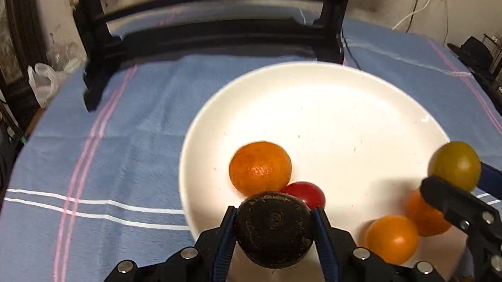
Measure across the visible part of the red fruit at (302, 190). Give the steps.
Actual size ≈ 2.7 cm
Edge pixels: (290, 183), (325, 204)
Size in the image = sqrt((325 - 290)^2 + (204 - 183)^2) = 41 px
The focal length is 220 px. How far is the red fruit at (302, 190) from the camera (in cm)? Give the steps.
Distance from the camera = focal length * actual size / size in the image = 220 * 2.7 / 41 = 14.5 cm
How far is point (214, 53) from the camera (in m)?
0.280
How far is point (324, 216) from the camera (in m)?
0.105
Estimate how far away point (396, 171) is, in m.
0.188
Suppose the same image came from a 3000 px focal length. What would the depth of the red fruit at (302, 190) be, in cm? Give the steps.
Distance from the camera = focal length * actual size / size in the image = 3000 * 2.7 / 41 = 197.6 cm
